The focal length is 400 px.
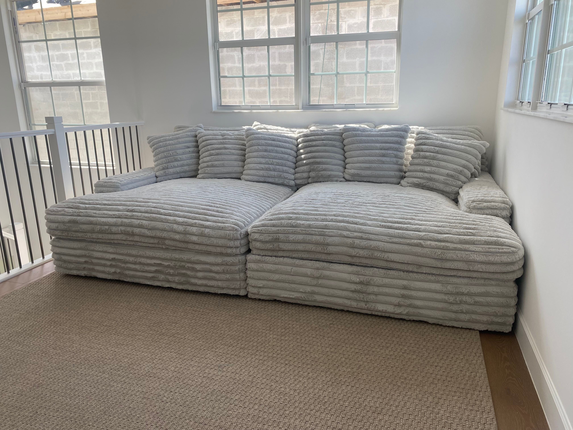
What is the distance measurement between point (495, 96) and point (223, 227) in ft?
7.66

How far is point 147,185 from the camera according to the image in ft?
9.93

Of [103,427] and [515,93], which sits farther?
[515,93]

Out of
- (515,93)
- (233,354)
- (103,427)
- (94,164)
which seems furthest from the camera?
(94,164)

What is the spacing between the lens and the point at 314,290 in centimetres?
208

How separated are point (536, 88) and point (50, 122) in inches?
122

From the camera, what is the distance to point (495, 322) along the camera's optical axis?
1847 millimetres

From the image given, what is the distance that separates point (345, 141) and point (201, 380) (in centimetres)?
195

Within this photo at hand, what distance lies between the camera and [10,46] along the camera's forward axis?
456cm

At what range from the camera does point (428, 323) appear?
196 cm

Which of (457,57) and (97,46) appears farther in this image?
(97,46)

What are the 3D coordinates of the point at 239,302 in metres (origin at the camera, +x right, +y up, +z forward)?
(-0.25, -0.48, 2.20)

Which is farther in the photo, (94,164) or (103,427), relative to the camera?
(94,164)

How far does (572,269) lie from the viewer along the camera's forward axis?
123 cm

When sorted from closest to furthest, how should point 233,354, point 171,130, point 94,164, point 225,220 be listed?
point 233,354
point 225,220
point 171,130
point 94,164

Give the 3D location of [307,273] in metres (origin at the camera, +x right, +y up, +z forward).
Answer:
(0.11, -0.30, 2.08)

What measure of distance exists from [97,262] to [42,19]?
356 cm

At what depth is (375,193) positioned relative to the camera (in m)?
2.47

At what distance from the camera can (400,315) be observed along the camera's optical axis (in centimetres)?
197

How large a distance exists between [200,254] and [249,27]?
2.39 m

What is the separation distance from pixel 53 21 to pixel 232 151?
301 centimetres

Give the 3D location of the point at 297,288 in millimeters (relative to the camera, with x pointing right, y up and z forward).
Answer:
(58, -382, 2111)

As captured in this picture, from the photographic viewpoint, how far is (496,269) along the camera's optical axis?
178 centimetres
